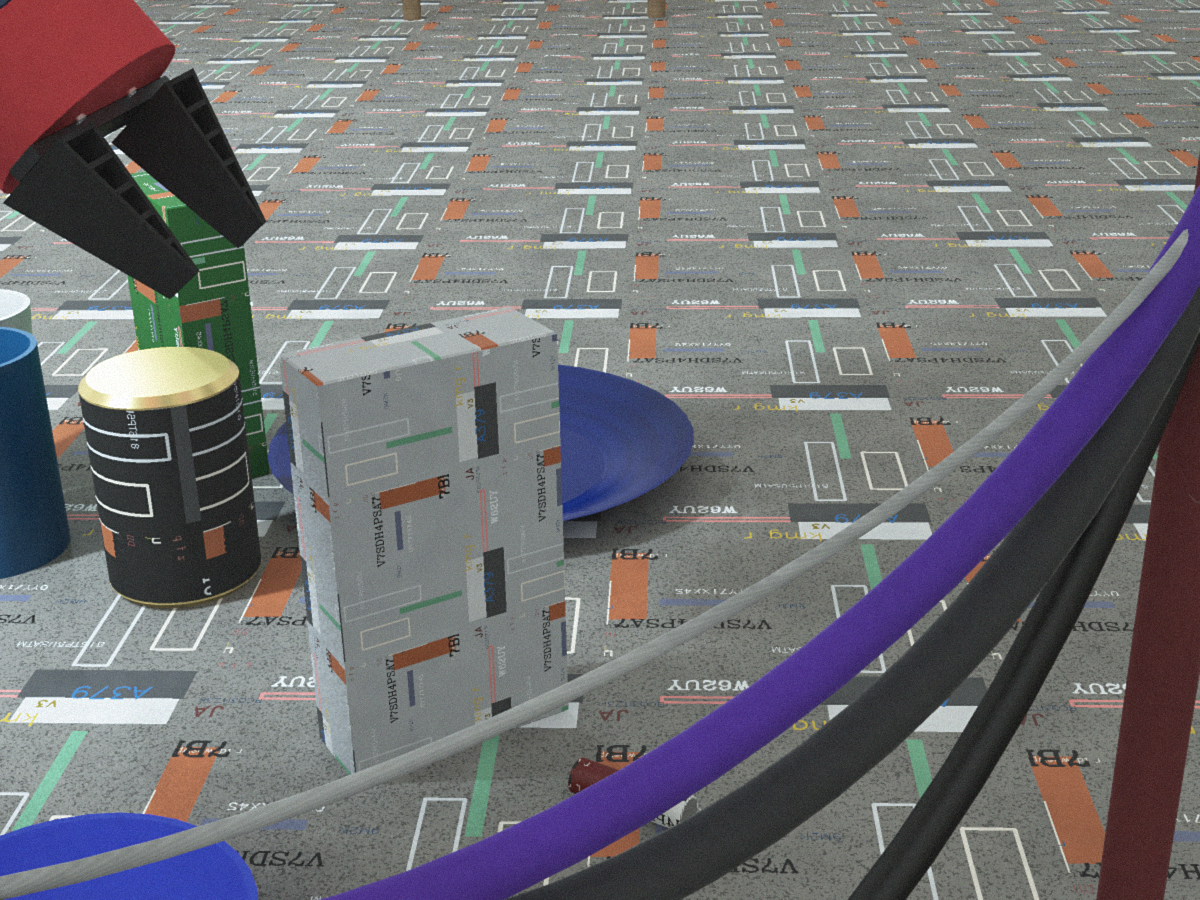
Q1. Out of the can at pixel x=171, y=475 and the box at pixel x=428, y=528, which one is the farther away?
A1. The can.

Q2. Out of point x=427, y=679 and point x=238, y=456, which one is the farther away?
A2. Point x=238, y=456.

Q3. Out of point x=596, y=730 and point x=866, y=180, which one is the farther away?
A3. Point x=866, y=180.

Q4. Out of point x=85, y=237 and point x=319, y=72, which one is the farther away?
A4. Point x=319, y=72.

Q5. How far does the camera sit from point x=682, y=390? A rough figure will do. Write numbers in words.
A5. One thousand six millimetres.

